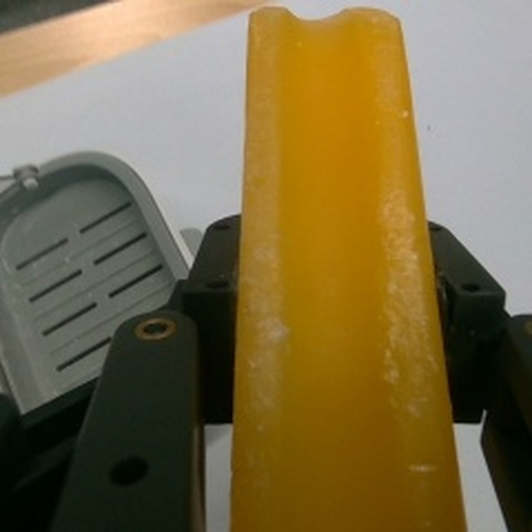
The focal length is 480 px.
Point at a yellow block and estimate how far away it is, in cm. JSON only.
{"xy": [346, 468], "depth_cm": 6.7}
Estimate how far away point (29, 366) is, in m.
0.194
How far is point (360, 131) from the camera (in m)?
0.087
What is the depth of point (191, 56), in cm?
29.3
